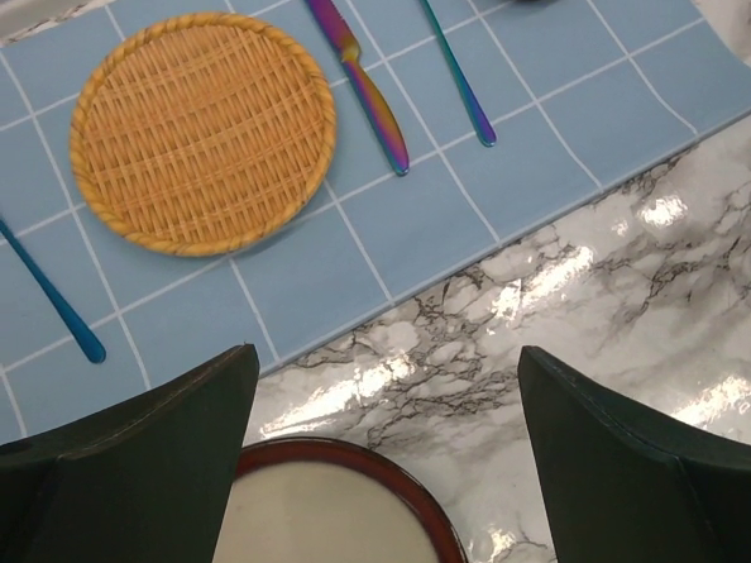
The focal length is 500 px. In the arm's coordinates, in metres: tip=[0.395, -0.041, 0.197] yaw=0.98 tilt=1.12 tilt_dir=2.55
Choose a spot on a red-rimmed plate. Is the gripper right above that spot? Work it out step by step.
Red-rimmed plate: at (326, 519)
Going straight down, the gripper lands at: (399, 392)
Offset right in the picture ≈ -0.044 m
Offset up in the picture ≈ -0.076 m
Picture right, in the arm's axes = (cos(yaw), sin(yaw)) = (cos(0.98), sin(0.98)) = (0.557, 0.830)
Picture up, in the arm's axes = (-sin(yaw), cos(yaw)) = (-0.830, 0.557)
Move = offset right × picture right + offset up × picture up = -0.044 × (0.557, 0.830) + (-0.076) × (-0.830, 0.557) = (0.039, -0.079) m
Goal = tip + move = (0.395, -0.041) + (0.039, -0.079) = (0.434, -0.120) m
Length of the move = √(0.039² + (-0.079)²) = 0.088 m
Lined up (within 0.02 m)? 0.088 ≥ 0.02, so no
